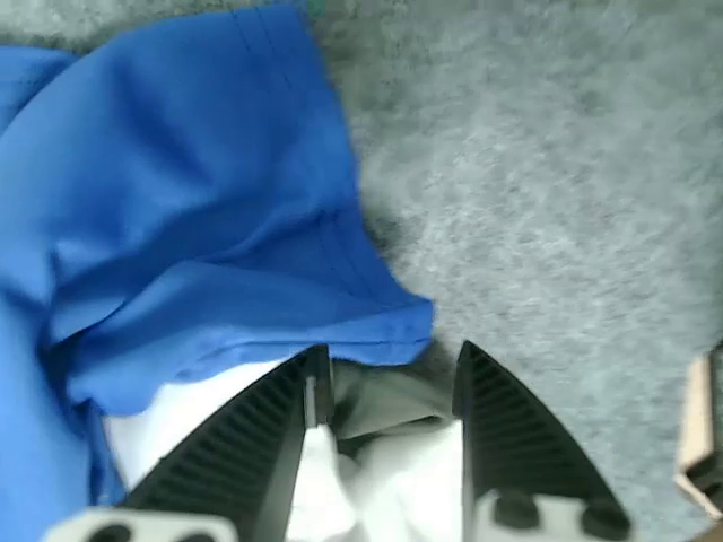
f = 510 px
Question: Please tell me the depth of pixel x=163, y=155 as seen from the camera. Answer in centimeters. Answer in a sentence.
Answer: The estimated depth of pixel x=163, y=155 from the camera is 15.3cm.

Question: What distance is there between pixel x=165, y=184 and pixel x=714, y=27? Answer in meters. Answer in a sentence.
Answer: The estimated distance from pixel x=714, y=27 to pixel x=165, y=184 is 0.179m.

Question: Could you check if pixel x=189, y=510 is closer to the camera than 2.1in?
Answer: No.

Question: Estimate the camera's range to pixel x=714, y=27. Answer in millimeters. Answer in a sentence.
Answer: In this image, the depth of pixel x=714, y=27 is roughly 161mm.

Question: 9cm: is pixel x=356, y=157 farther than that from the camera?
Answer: Yes.

